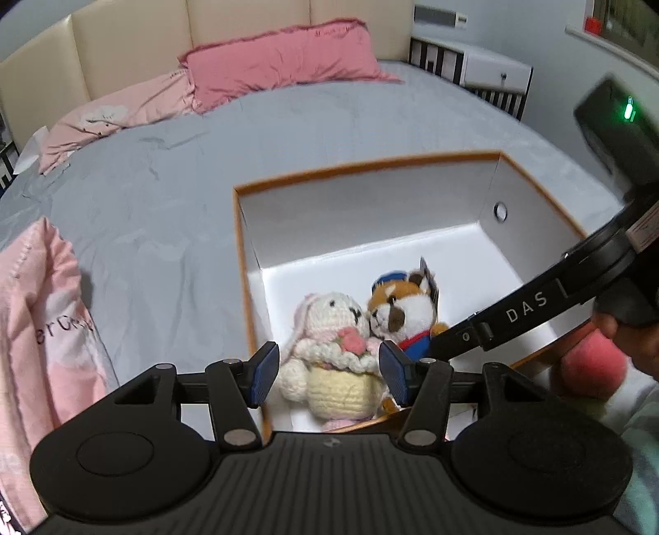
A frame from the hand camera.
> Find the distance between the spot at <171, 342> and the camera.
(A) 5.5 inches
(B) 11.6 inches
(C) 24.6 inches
B
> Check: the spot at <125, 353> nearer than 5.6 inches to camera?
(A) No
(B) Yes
A
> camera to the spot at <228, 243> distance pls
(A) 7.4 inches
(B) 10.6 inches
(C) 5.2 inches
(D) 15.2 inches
D
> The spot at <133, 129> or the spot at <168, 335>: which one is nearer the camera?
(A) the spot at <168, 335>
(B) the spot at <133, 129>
A
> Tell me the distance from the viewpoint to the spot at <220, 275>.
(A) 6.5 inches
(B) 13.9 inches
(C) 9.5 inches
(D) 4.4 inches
B
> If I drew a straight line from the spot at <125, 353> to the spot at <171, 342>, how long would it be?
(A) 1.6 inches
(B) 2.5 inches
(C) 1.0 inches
B
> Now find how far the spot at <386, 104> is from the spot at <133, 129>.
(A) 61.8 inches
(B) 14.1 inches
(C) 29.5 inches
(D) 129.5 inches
C
